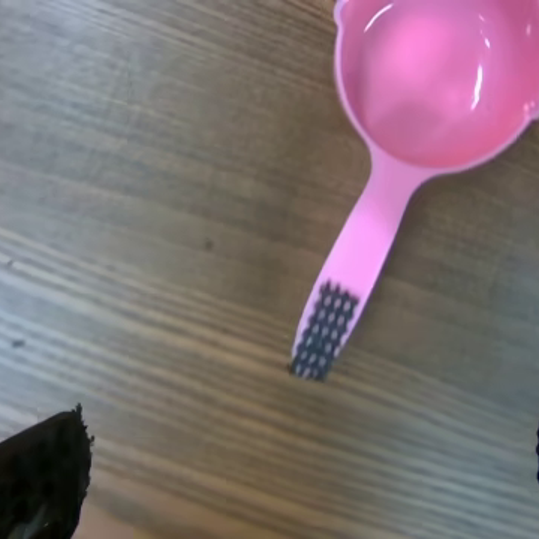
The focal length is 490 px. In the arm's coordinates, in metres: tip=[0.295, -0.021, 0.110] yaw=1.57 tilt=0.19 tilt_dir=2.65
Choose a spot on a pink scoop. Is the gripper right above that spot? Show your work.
Pink scoop: at (442, 60)
Going straight down, the gripper lands at: (298, 269)
Error right in the image: about 0.056 m
Error up in the image: about 0.085 m
Image right, in the arm's axes = (cos(yaw), sin(yaw)) = (cos(1.57), sin(1.57)) = (0.001, 1.000)
Image up, in the arm's axes = (-sin(yaw), cos(yaw)) = (-1.000, 0.001)
Move = error right * image right + error up * image up = 0.056 * (0.001, 1.000) + 0.085 * (-1.000, 0.001) = (-0.085, 0.056) m
Goal = tip + move = (0.295, -0.021) + (-0.085, 0.056) = (0.210, 0.035) m
Length of the move = sqrt((-0.085)^2 + 0.056^2) = 0.102 m
Lined up (within 0.02 m)? 0.102 >= 0.02, so no
